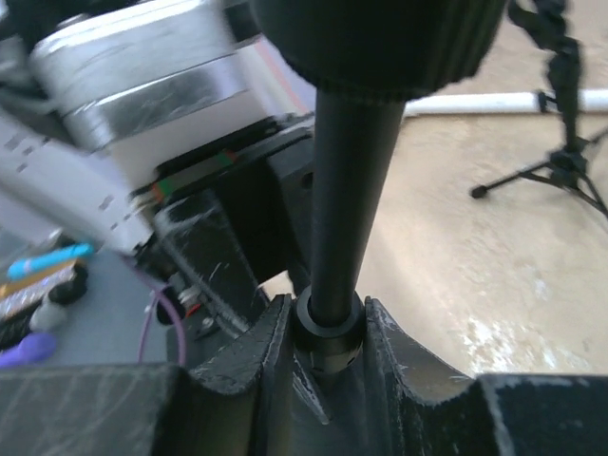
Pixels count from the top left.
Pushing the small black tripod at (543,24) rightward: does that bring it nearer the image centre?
no
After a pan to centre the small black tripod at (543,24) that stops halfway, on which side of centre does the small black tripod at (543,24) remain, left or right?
right
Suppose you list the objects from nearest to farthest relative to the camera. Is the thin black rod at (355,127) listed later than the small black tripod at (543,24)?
no
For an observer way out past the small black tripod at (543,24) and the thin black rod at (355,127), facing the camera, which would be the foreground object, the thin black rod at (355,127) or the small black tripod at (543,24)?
the small black tripod
